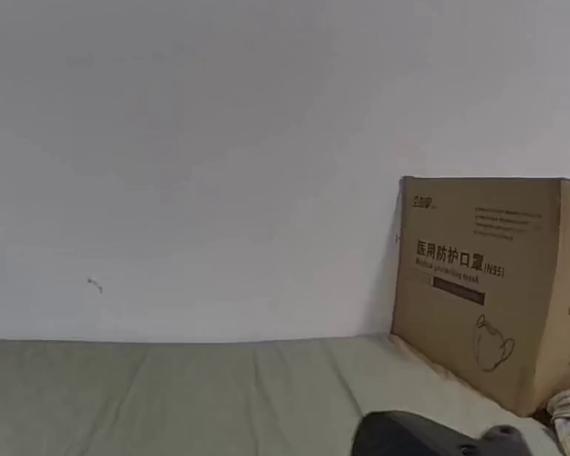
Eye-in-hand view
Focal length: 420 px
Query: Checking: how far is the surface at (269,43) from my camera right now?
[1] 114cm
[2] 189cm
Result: [1]
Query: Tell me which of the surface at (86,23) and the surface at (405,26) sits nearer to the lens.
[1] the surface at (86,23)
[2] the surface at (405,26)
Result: [1]
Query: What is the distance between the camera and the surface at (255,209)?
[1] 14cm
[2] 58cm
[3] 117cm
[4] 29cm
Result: [3]
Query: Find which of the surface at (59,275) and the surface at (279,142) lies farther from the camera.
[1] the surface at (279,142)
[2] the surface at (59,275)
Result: [1]
